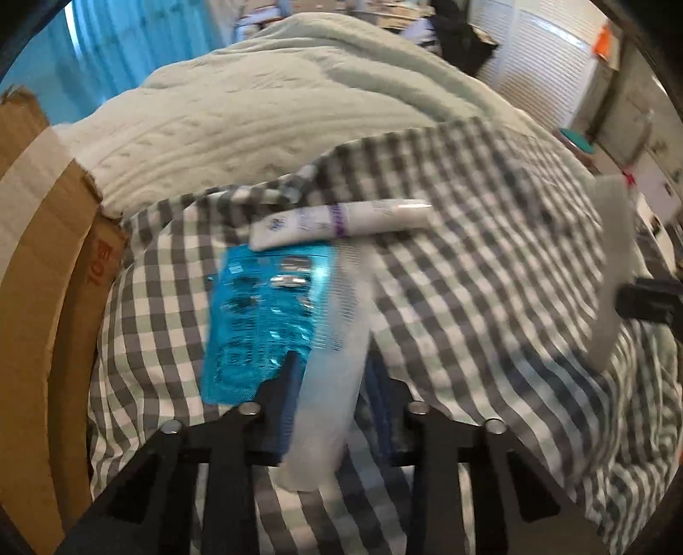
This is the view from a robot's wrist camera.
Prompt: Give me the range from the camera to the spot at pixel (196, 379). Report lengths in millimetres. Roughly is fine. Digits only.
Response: 119

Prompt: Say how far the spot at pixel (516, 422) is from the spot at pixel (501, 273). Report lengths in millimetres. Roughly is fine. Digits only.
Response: 92

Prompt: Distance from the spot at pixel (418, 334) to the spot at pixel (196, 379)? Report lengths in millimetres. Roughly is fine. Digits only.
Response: 120

